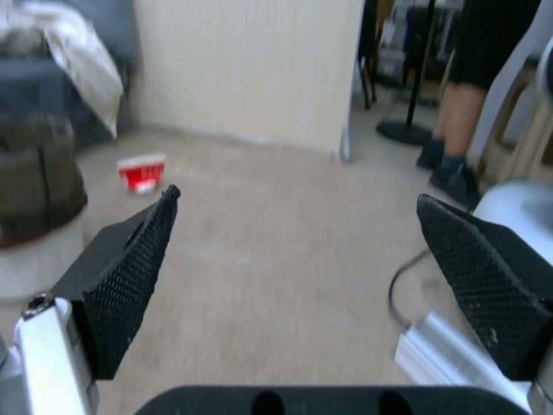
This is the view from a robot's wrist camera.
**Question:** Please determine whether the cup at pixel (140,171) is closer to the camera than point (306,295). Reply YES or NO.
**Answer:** NO.

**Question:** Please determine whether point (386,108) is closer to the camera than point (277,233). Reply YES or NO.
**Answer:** NO.

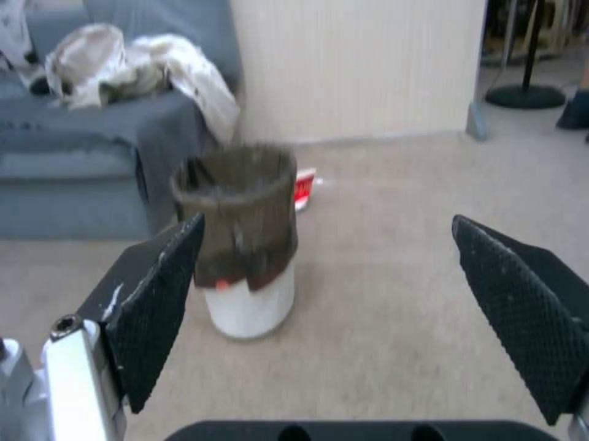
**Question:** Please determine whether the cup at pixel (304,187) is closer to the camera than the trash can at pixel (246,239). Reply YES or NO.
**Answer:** NO.

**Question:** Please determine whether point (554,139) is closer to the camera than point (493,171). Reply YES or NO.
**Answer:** NO.

